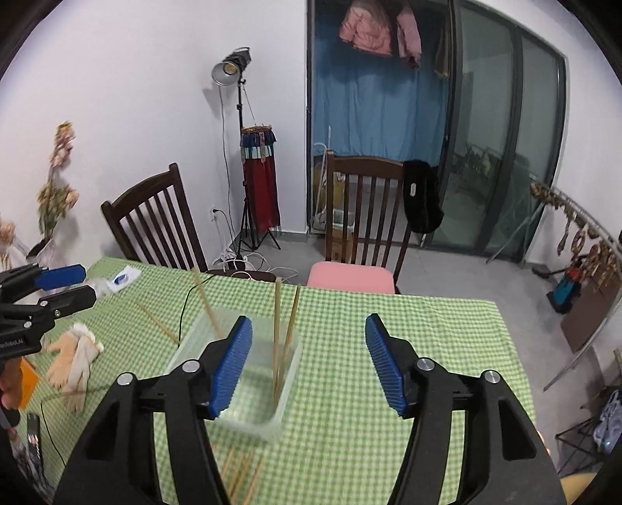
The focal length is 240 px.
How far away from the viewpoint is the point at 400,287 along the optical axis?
1678mm

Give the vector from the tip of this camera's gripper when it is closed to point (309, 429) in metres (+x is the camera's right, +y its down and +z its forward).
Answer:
(0.000, 0.248, 0.192)

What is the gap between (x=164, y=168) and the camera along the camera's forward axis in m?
1.026

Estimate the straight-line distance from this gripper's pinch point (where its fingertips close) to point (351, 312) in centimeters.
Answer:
42.2

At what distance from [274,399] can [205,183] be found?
4.748 feet

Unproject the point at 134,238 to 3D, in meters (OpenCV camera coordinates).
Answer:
(-0.705, -0.074, 0.779)

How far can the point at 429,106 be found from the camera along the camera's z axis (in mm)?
2144

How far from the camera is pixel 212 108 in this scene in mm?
1305

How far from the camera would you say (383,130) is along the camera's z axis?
252.9cm

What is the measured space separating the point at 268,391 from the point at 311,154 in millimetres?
1799

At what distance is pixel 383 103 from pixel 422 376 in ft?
9.961

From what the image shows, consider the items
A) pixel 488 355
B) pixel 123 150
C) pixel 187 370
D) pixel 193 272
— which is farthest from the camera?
pixel 123 150

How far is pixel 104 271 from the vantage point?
0.624 metres

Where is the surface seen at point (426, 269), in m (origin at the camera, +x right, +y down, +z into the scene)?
(0.986, 0.104, 1.831)

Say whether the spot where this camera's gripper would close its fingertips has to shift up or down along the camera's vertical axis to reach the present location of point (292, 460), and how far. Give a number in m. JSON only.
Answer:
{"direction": "down", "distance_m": 0.283}

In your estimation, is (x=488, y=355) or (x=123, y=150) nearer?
(x=488, y=355)

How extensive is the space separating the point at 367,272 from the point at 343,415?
0.759 metres

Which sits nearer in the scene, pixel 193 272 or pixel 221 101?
pixel 193 272

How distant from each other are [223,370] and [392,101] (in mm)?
3057

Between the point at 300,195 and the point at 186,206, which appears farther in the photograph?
the point at 300,195

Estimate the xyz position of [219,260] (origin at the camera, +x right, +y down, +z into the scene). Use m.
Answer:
(-0.666, 0.029, 1.712)

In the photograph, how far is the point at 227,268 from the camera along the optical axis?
1640 mm

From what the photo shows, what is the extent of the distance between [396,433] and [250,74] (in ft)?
6.203

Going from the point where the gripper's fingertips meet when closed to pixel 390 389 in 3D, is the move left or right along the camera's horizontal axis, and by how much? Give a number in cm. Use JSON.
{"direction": "right", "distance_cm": 3.0}

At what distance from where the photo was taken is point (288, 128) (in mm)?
1544

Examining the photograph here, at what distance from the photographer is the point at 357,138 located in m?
2.661

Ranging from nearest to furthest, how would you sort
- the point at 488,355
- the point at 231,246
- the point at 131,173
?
the point at 488,355 < the point at 131,173 < the point at 231,246
